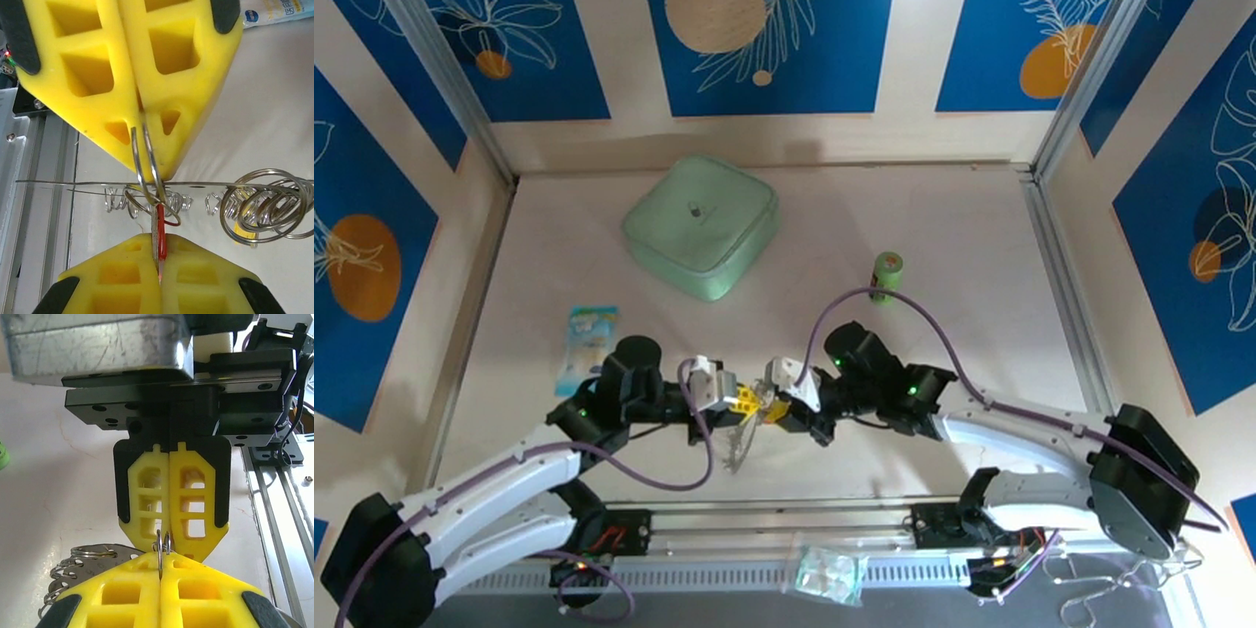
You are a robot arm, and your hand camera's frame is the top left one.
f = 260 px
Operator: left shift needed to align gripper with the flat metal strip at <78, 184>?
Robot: yes
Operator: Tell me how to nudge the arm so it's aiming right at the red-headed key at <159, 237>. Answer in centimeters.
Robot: 0.0 centimetres right and 1.6 centimetres up, roughly.
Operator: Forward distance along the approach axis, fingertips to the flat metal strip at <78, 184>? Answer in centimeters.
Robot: 14.7 centimetres along the approach axis.
